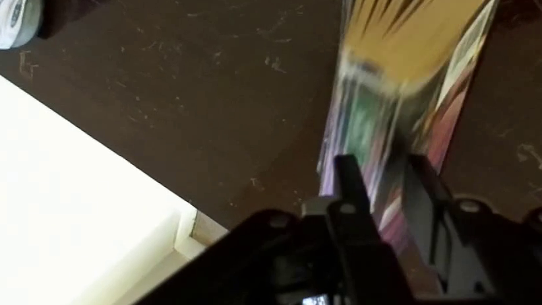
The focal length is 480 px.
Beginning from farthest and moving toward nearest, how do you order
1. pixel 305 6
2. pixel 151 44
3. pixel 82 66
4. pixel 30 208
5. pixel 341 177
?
pixel 30 208 → pixel 82 66 → pixel 151 44 → pixel 305 6 → pixel 341 177

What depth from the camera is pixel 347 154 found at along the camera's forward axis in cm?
17.5

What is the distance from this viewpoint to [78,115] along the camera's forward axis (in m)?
0.482

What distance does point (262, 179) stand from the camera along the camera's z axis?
391 mm

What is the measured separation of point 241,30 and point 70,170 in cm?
105.9

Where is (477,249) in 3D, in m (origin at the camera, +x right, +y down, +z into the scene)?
(0.043, 0.020, 0.101)

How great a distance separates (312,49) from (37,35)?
0.949ft

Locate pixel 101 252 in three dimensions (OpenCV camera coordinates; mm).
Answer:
(-522, 306, 1540)

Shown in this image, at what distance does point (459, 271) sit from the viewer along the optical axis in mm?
115

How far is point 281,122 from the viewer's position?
35.5 cm

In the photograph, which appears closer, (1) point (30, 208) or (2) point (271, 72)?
(2) point (271, 72)

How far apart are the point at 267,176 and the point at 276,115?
5.7cm

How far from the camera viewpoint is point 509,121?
0.267m

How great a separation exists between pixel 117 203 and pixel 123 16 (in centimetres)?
116.4

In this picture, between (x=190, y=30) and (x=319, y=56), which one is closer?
(x=319, y=56)

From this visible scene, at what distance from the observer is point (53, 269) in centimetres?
141.4

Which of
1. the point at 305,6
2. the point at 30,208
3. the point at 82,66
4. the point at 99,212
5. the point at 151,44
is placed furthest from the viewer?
the point at 99,212

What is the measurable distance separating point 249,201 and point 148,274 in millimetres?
1535

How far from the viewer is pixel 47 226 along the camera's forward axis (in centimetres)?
131.2

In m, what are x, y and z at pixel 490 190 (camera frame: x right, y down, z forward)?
(0.135, 0.023, 0.293)

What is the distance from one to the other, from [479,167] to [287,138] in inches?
5.33

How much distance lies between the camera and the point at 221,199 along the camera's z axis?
42.9 centimetres
